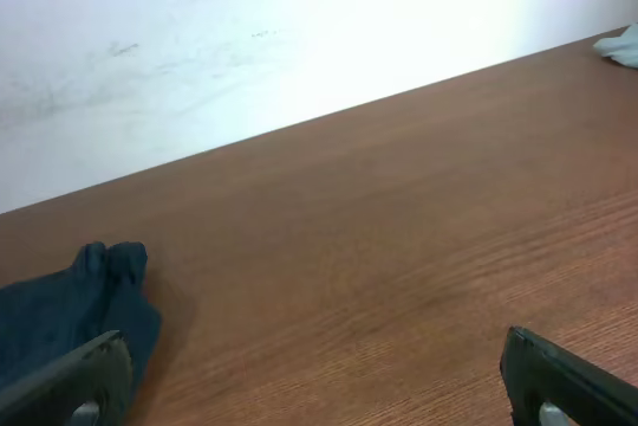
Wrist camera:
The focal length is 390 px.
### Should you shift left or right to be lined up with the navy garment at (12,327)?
left

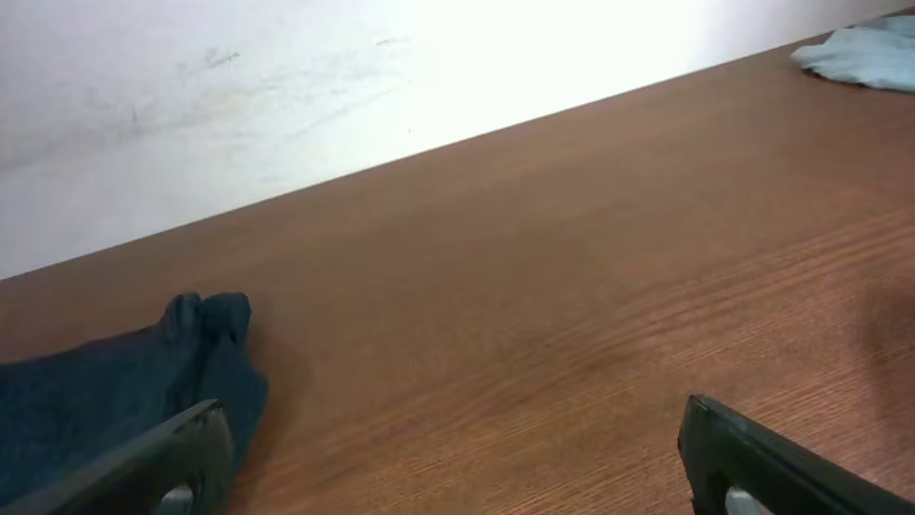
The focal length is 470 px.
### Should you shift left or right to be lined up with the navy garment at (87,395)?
left

